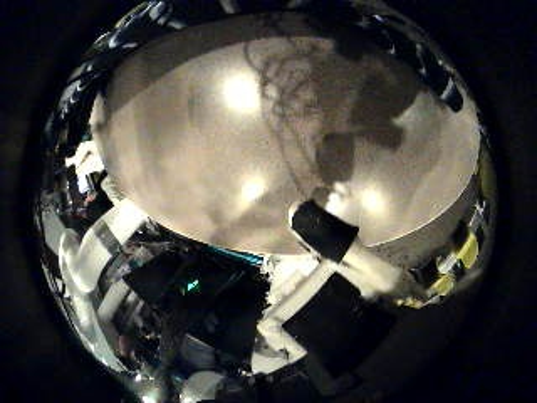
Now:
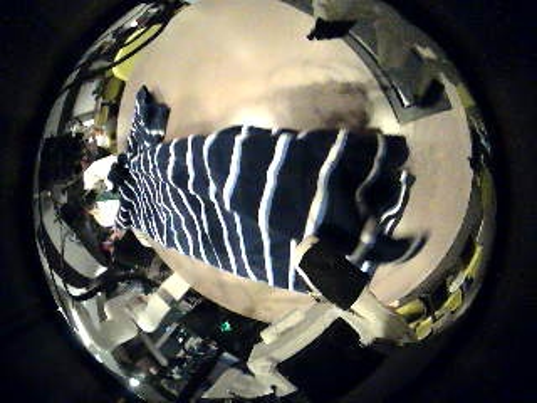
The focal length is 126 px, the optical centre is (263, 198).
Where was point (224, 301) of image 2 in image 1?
[166, 204]
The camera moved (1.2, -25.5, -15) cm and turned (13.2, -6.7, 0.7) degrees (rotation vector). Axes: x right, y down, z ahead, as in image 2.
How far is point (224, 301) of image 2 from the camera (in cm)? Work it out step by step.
Same point in image 1: (166, 204)
Lens distortion: too large to triangulate
Estimated depth ≈ 28.7 cm
